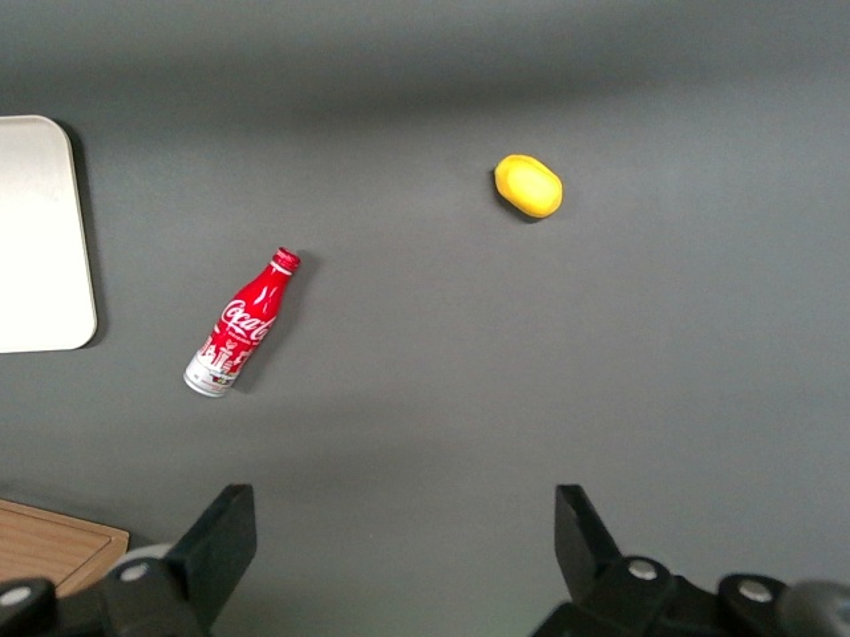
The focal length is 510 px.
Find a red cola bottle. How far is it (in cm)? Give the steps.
Pixel: (242, 325)
Opposite edges: (198, 392), (291, 252)
Size in the image = √((291 − 198)² + (392 − 252)²) = 168 px
Actual size ≈ 19.2 cm
Depth = focal length × actual size / size in the image = 510 × 19.2 / 168 = 58.3 cm
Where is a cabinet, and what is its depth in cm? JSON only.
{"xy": [53, 550], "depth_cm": 58.8}
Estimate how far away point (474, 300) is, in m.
0.619
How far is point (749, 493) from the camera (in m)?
0.663
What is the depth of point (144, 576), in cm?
9.5
